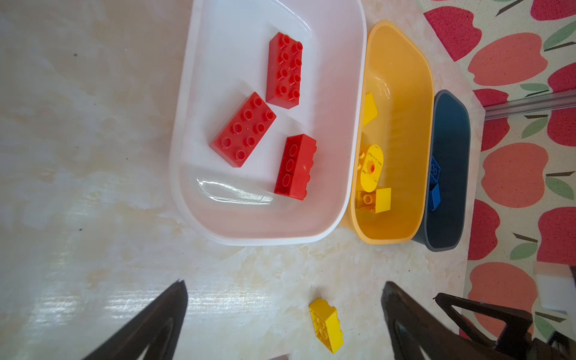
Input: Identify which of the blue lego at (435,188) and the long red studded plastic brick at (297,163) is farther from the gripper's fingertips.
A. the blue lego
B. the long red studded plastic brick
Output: A
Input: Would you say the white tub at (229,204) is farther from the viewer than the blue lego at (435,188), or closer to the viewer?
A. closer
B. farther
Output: A
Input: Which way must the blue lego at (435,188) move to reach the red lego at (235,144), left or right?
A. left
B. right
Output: A
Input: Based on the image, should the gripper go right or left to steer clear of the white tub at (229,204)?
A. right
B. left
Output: A
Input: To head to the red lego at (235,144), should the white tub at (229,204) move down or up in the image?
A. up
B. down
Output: A
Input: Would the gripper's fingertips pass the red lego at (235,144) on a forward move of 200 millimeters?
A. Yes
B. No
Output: A
